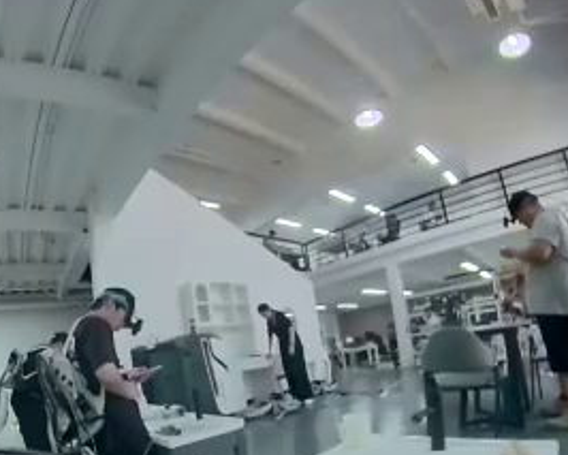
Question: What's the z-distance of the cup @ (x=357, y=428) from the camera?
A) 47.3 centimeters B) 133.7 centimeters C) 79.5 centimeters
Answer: C

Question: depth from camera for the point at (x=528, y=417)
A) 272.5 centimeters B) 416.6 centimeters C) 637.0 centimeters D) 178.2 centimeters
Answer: D

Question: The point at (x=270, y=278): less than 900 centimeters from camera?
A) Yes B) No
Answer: A

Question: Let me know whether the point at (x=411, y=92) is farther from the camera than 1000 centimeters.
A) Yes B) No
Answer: B

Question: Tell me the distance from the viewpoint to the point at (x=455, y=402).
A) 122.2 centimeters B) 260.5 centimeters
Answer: B

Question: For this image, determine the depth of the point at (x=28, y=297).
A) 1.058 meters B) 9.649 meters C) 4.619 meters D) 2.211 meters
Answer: C

